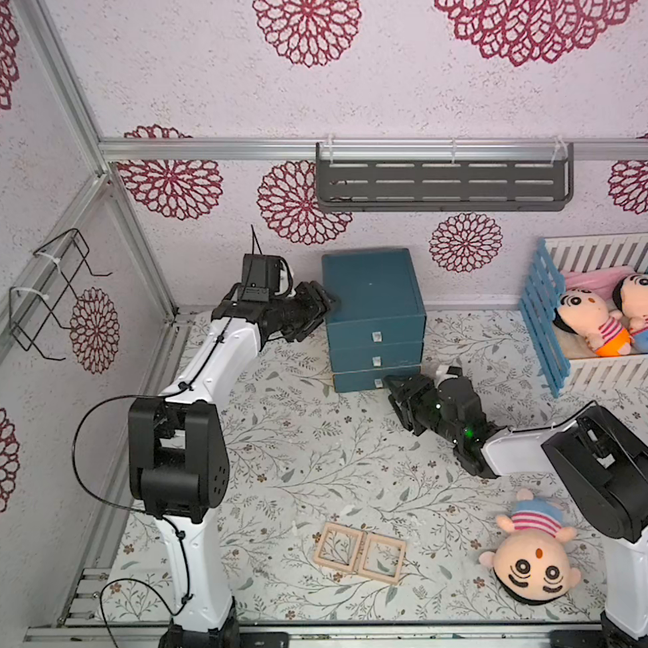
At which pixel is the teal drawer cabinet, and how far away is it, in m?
(378, 326), 0.939 m
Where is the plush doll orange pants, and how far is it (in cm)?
(617, 344), 103.6 cm
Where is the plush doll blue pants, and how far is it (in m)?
(645, 299), 1.039 m
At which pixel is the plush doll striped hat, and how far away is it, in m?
(530, 562), 0.763 m
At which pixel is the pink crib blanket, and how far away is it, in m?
(604, 279), 1.140 m
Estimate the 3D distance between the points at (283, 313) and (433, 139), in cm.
45.0
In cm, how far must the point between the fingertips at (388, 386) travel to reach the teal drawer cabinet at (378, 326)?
12.0
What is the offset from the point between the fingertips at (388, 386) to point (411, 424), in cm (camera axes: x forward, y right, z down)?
-6.5, 4.0, 6.6
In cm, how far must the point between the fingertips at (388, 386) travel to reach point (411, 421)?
10.2
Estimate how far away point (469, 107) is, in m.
0.915
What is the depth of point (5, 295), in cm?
73.3
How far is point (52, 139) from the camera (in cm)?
84.5
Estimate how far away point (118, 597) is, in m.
0.818
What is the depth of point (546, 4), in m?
0.787
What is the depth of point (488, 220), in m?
1.112
